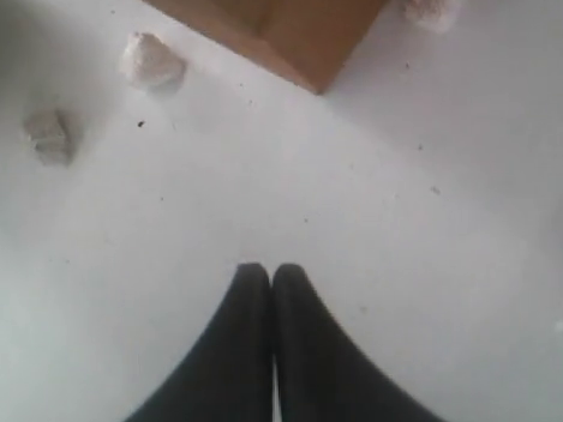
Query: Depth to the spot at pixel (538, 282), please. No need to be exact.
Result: about 0.19 m
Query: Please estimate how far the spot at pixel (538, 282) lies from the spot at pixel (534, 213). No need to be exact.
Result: about 0.02 m
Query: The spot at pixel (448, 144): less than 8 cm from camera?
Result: no
